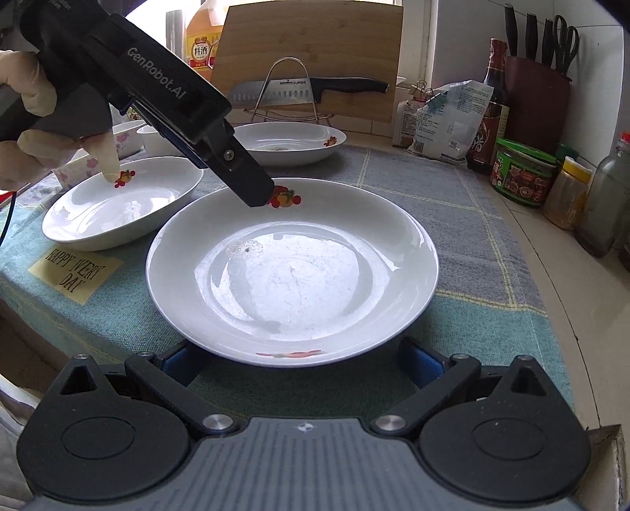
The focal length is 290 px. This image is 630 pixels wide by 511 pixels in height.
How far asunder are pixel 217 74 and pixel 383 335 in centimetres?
56.7

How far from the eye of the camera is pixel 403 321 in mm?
121

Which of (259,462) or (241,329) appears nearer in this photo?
(259,462)

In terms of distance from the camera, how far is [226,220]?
0.729 feet

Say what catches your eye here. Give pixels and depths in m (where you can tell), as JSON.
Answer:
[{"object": "wooden board", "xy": [311, 47], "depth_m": 0.408}, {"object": "wire rack", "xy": [267, 88]}]

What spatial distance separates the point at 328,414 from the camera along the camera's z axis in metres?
0.123

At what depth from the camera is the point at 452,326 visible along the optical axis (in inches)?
6.41

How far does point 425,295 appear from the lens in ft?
0.435

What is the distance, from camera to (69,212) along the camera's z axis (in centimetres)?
23.8

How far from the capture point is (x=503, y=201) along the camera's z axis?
32.6 centimetres

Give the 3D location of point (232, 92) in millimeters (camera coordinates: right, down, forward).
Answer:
(-133, -324, 458)

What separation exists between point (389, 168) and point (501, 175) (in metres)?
0.171

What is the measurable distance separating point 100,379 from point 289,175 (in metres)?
0.306

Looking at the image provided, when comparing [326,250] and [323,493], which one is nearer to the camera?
[323,493]

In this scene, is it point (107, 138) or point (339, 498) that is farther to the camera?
point (107, 138)

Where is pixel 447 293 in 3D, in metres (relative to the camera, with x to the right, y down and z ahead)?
(0.099, 0.017, 0.185)

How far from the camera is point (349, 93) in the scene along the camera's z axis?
1.364 ft

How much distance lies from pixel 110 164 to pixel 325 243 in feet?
0.518
